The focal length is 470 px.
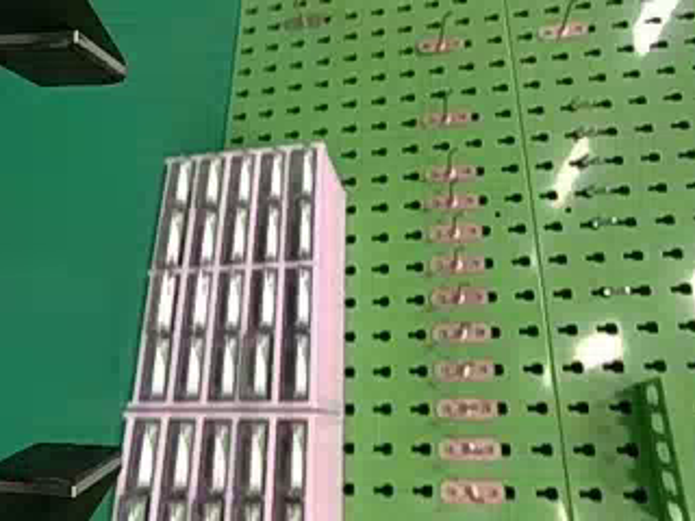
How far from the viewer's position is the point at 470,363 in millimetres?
622

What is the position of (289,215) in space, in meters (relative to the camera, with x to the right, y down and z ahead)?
(-0.070, -0.054, 0.577)

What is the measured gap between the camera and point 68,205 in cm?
47.1

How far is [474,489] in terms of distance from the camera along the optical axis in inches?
22.45

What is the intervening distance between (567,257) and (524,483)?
11.90 inches

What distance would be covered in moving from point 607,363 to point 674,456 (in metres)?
0.136

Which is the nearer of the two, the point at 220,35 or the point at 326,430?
the point at 326,430

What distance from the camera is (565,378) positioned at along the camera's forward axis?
0.593m

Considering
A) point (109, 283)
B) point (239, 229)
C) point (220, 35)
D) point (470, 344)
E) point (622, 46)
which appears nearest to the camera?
point (109, 283)

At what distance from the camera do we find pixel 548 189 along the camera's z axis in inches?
26.86

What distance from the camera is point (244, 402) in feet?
1.667

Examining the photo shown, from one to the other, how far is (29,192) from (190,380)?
0.247 metres

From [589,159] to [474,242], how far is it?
214 mm

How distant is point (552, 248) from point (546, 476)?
299 mm

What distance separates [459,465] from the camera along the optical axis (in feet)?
1.913

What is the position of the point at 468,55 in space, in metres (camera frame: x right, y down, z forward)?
(0.204, -0.347, 0.788)

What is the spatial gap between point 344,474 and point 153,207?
0.425 meters

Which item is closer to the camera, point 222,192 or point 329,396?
point 329,396

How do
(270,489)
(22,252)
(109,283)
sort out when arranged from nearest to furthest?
(22,252)
(270,489)
(109,283)

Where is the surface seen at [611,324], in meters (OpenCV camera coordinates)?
(0.349, 0.085, 0.609)

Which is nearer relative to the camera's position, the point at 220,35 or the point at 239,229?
the point at 239,229

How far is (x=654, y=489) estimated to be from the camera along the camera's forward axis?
1.728ft

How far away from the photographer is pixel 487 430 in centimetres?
59.0
